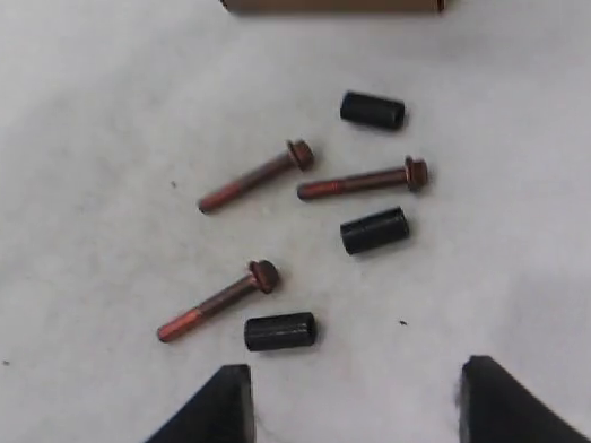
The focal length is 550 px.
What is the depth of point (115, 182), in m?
0.341
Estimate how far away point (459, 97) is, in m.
0.309
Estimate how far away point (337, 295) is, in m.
0.288
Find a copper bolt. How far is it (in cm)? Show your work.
Position in the image: (262, 277)
Opposite edges: (159, 327), (275, 269)
Size in pixels = sqrt((275 - 159)**2 + (327 - 269)**2) = 130 px
True size ~ 7.1 cm
Depth = focal length * true size / size in pixels = 550 * 7.1 / 130 = 30.0 cm
